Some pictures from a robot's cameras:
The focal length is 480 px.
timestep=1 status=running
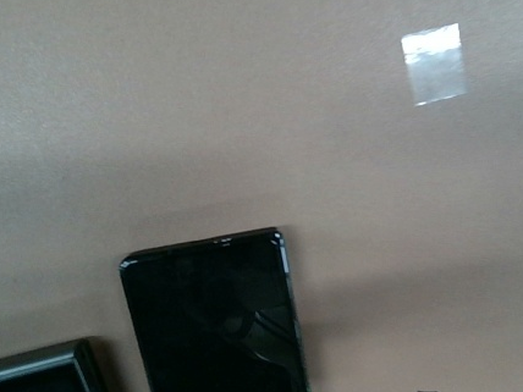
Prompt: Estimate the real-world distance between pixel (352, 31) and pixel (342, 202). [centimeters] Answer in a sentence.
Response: As the crow flies, pixel (352, 31) to pixel (342, 202) is 7.2 centimeters.

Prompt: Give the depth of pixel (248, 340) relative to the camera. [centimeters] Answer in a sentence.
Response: The depth of pixel (248, 340) is 20.8 centimeters.

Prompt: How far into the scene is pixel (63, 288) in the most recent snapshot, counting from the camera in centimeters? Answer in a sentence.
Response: Measured from the camera, pixel (63, 288) in the most recent snapshot is 21.8 centimeters away.

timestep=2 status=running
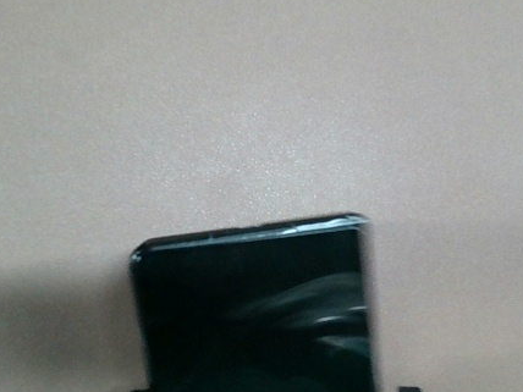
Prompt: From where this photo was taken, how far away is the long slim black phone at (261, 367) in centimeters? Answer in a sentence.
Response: The distance between the lens and the long slim black phone at (261, 367) is 14.0 centimeters.

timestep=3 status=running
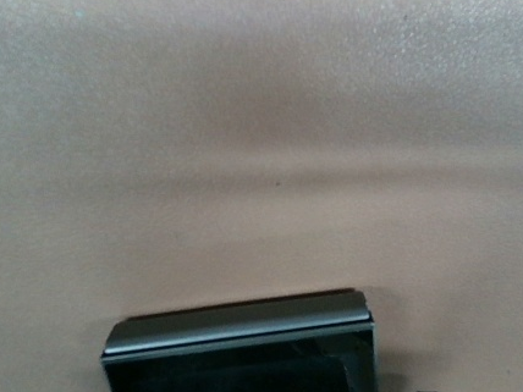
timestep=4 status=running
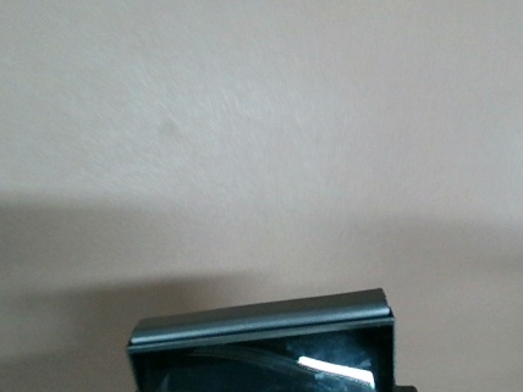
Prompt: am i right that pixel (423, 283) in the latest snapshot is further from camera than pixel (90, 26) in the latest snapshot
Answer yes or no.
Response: Yes

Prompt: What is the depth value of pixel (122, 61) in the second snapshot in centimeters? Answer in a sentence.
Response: The picture puts pixel (122, 61) in the second snapshot at a depth of 17.1 centimeters.

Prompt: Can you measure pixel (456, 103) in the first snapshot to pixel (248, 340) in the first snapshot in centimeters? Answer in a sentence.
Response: As the crow flies, pixel (456, 103) in the first snapshot to pixel (248, 340) in the first snapshot is 13.8 centimeters.

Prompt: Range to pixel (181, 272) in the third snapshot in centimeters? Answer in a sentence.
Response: Measured from the camera, pixel (181, 272) in the third snapshot is 13.3 centimeters away.

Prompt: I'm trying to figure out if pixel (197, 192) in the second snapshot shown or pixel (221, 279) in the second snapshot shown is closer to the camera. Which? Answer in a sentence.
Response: In the depth comparison of pixel (197, 192) in the second snapshot shown and pixel (221, 279) in the second snapshot shown, the closer one is pixel (221, 279) in the second snapshot shown.

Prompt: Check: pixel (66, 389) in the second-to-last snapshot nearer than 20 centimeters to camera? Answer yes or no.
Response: Yes

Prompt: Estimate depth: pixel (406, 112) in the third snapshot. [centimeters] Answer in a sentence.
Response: In camera coordinates, pixel (406, 112) in the third snapshot has a depth of 11.9 centimeters.

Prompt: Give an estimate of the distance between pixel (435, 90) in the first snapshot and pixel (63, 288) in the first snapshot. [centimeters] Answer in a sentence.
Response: The straight-line distance between pixel (435, 90) in the first snapshot and pixel (63, 288) in the first snapshot is 18.5 centimeters.

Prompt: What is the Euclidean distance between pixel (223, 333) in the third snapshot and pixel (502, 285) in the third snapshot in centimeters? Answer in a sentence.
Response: From pixel (223, 333) in the third snapshot to pixel (502, 285) in the third snapshot it is 8.3 centimeters.

